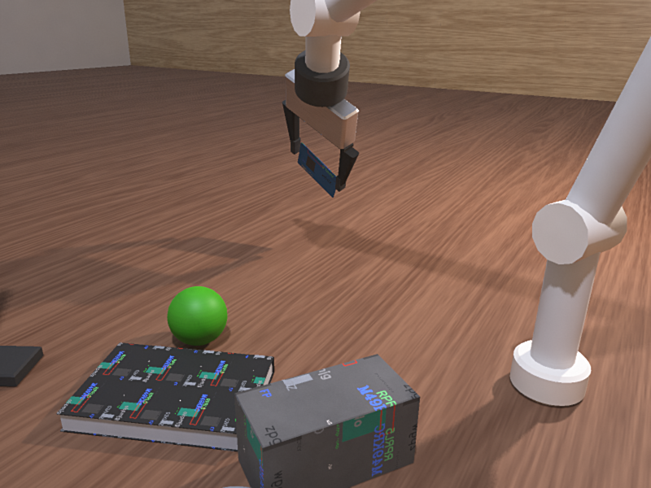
For the surface at (2, 163) versus the card located at (316, 169), the deeper object is the surface at (2, 163).
The depth of the surface at (439, 430) is 49.6 centimeters.
The actual distance between the ball located at (197, 315) and the box located at (327, 427) is close to 23.8 centimeters.
From the camera's viewpoint, the farther of the book located at (165, 395) and the box located at (327, 427) is the book.
The camera's distance to the ball located at (197, 315) comes out to 58.2 centimeters.
The card located at (316, 169) and the book located at (165, 395) sit about 44.7 centimeters from each other.
Depth-wise, the surface at (377, 98) exceeds the surface at (382, 434) by 217.5 centimeters.
The estimated depth of the surface at (532, 290) from the camera is 75.8 centimeters.
